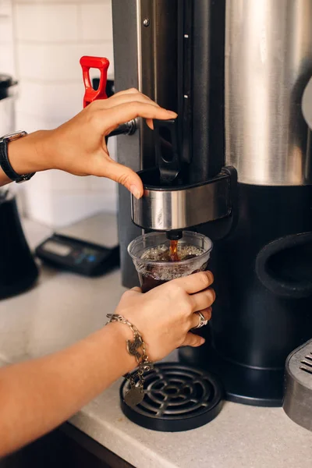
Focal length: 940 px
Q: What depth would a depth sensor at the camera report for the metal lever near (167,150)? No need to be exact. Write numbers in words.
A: one hundred ten centimetres
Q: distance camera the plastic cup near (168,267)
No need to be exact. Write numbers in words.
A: one hundred nine centimetres
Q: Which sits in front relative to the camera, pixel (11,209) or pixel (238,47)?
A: pixel (238,47)
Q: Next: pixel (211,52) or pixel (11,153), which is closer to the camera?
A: pixel (211,52)
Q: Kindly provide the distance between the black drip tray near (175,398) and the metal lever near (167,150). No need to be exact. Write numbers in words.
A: thirty-one centimetres
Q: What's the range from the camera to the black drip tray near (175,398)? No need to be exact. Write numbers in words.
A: one hundred seventeen centimetres
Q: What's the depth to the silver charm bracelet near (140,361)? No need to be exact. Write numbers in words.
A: one hundred four centimetres
